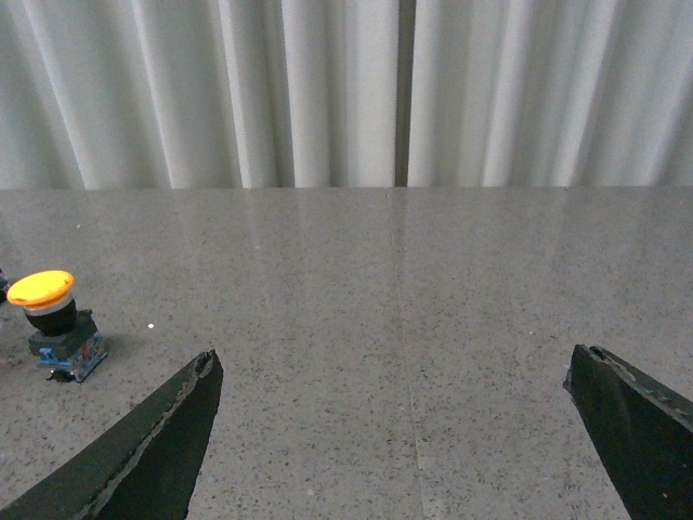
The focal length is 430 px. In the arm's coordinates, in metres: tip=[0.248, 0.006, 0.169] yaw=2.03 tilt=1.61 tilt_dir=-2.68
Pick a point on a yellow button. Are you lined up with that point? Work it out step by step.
Yellow button: at (52, 323)
Where the gripper would land if lowered vertically: below the picture
Offset right in the picture ~ -0.214 m
Offset up in the picture ~ 0.160 m
Picture right, in the arm's axes = (cos(yaw), sin(yaw)) = (cos(2.03), sin(2.03)) = (-0.443, 0.896)
Picture up, in the arm's axes = (-sin(yaw), cos(yaw)) = (-0.896, -0.443)
Move = offset right * picture right + offset up * picture up = -0.214 * (-0.443, 0.896) + 0.160 * (-0.896, -0.443) = (-0.049, -0.263) m
Target = tip + move = (0.248, 0.006) + (-0.049, -0.263) = (0.199, -0.257) m
Length of the move = sqrt((-0.049)**2 + (-0.263)**2) = 0.268 m
Lined up (within 0.02 m)? 0.268 >= 0.02, so no
